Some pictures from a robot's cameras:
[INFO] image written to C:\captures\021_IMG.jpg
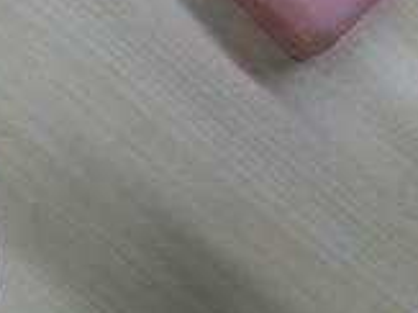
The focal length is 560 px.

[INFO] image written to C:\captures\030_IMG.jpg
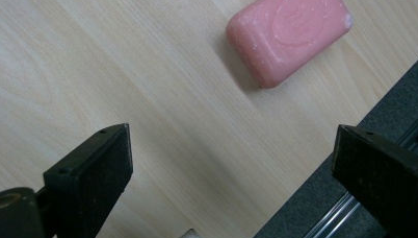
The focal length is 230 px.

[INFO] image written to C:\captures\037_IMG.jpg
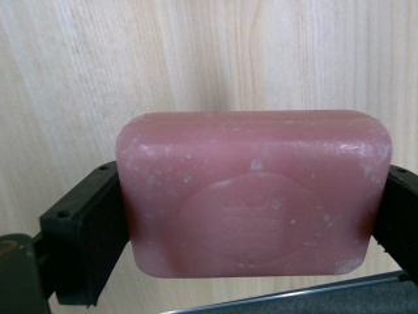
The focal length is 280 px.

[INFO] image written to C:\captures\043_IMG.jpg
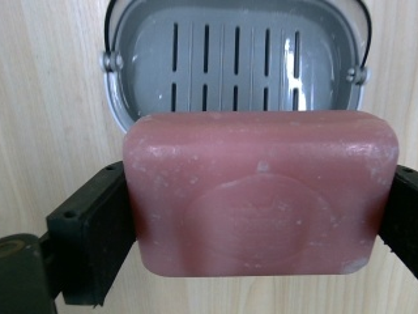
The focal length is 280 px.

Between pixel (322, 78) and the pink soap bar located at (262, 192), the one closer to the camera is the pink soap bar located at (262, 192).
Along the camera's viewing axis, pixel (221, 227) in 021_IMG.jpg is 0.162 meters out.
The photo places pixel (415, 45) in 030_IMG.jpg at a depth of 0.196 meters.
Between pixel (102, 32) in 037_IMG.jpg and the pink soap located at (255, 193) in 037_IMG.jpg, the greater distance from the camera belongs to pixel (102, 32) in 037_IMG.jpg.
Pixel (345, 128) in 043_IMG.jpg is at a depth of 0.072 meters.
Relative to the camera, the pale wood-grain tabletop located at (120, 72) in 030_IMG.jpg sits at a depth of 0.153 meters.
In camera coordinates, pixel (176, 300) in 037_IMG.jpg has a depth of 0.220 meters.
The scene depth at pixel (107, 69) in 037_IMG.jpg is 0.164 meters.
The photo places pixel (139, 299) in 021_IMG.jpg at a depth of 0.156 meters.
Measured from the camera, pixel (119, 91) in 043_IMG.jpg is 0.145 meters away.
